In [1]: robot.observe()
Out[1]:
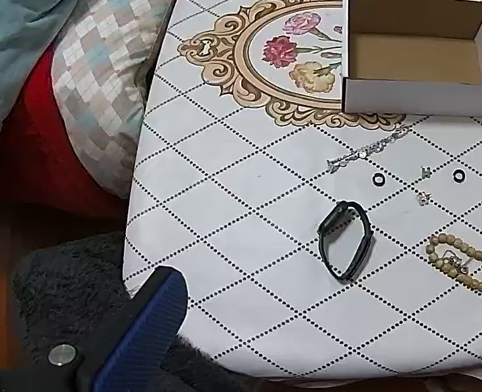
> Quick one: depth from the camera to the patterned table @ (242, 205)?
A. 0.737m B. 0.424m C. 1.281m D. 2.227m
B. 0.424m
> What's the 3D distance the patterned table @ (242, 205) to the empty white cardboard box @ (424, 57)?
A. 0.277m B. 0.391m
A. 0.277m
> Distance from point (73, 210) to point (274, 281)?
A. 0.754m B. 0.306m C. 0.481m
C. 0.481m
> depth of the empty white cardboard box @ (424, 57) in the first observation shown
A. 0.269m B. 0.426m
B. 0.426m
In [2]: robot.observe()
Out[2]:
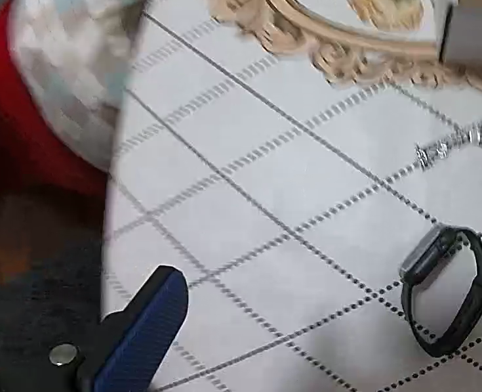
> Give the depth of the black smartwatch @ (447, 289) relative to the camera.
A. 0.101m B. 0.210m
B. 0.210m
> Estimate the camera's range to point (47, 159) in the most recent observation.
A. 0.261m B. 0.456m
B. 0.456m
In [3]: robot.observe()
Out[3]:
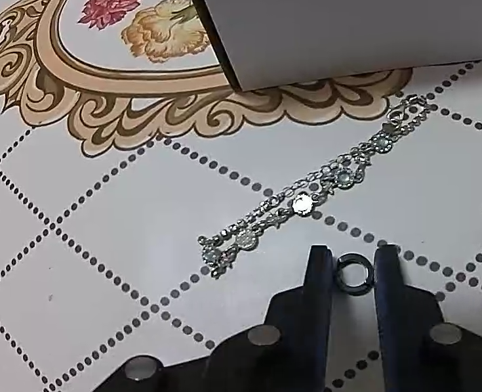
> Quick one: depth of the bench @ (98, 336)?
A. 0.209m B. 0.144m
B. 0.144m
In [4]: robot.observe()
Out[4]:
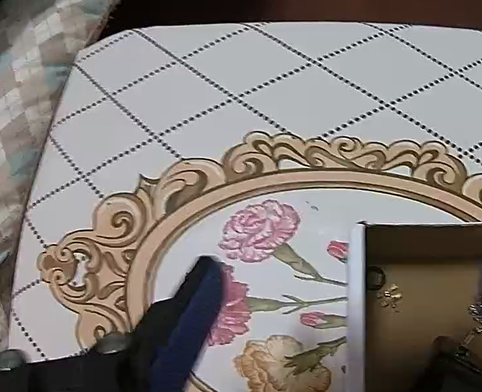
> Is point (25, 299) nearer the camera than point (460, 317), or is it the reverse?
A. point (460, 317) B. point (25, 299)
A. point (460, 317)
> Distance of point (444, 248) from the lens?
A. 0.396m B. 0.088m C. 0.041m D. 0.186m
D. 0.186m
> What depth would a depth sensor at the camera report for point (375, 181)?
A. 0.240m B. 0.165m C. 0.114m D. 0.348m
A. 0.240m
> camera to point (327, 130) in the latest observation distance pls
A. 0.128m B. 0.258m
B. 0.258m
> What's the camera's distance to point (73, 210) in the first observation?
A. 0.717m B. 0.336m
A. 0.717m
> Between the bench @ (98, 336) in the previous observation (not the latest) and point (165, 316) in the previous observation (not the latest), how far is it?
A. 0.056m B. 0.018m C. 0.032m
C. 0.032m
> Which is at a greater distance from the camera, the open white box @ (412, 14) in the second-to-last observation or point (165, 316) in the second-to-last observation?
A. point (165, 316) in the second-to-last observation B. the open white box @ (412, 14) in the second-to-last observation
A. point (165, 316) in the second-to-last observation
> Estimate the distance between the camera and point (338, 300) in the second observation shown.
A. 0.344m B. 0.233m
B. 0.233m
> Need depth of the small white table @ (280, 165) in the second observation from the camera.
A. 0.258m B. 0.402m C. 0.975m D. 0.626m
A. 0.258m
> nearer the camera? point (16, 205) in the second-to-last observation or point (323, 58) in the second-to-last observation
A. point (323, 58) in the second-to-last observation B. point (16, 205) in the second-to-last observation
A. point (323, 58) in the second-to-last observation
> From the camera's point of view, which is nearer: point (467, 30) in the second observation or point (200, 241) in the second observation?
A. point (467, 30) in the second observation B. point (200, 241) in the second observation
A. point (467, 30) in the second observation
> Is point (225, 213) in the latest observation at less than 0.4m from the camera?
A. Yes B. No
A. Yes
